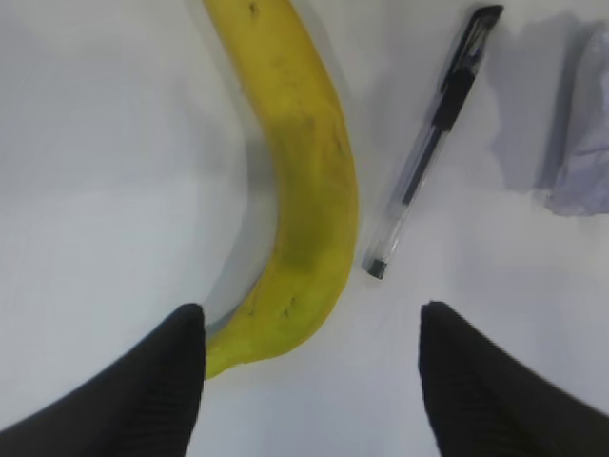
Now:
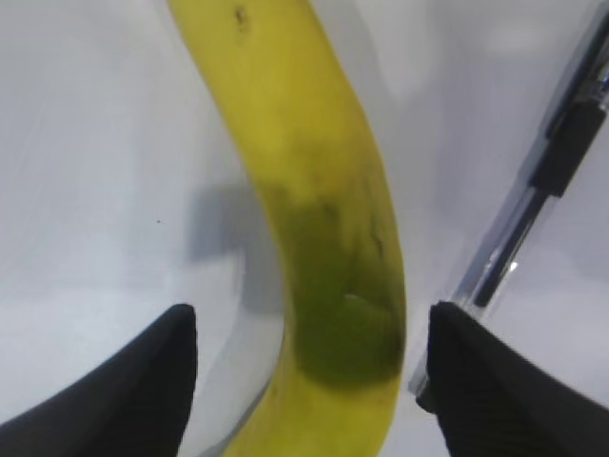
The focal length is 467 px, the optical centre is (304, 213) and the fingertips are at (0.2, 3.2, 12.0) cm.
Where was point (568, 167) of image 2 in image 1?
[454, 110]
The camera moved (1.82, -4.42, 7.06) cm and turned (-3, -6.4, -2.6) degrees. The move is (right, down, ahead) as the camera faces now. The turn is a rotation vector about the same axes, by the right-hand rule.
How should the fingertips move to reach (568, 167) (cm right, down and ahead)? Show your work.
In image 1: (454, 110)
Lens distortion: small
Without the rotation = (454, 110) rotated by (3, 6.4, 2.6) degrees = (522, 87)
Disparity in y = 87 - 167 = -80 px
Pixels from centre = 87 - 213 = -126 px
Depth = (focal length * move down - pixels from centre * move ahead) / disparity = (467 * (-4.42) - (-126) * 7.06) / (-80) = (-2064.14 - (-889.56)) / (-80) = -1174.58 / (-80) = 14.7 cm
Right of the camera = (x - centre x) * depth / focal length = (568 - 304) * 14.7 / 467 = 8.3 cm
Down from the camera = (y - centre y) * depth / focal length = (167 - 213) * 14.7 / 467 = -1.4 cm
From the fingertips = (right, down, depth) - fingertips = (8.3, -1.4, 14.7) - (0.2, 3.2, 12.0) = (8.1, -4.6, 2.7) cm
Is that point where the fingertips would close? no
